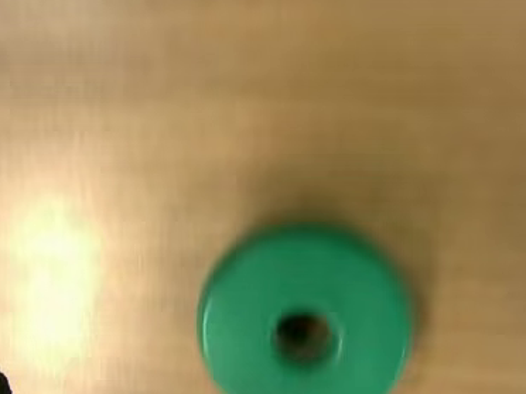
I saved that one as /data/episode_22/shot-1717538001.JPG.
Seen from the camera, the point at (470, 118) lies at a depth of 15 cm.
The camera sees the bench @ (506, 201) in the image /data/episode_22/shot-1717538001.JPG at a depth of 15 cm.
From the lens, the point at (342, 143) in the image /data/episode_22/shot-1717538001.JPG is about 15 cm away.
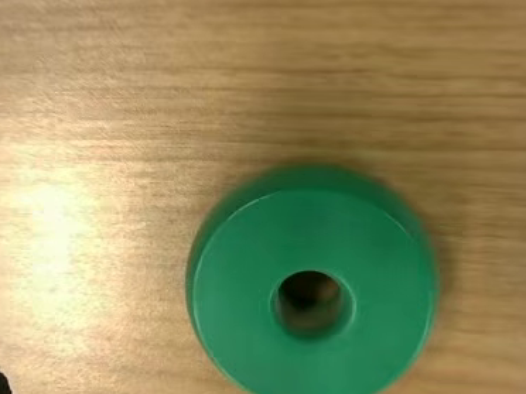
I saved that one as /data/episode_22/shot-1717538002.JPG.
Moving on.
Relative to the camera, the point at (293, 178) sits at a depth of 12 cm.
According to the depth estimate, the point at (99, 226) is 14 cm from the camera.
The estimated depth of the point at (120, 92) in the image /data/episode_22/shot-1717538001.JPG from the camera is 16 cm.
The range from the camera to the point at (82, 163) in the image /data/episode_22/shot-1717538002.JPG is 14 cm.
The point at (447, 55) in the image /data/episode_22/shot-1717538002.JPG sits 12 cm from the camera.
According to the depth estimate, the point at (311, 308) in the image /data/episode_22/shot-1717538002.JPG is 13 cm from the camera.
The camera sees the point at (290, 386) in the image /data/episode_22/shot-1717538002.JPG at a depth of 13 cm.
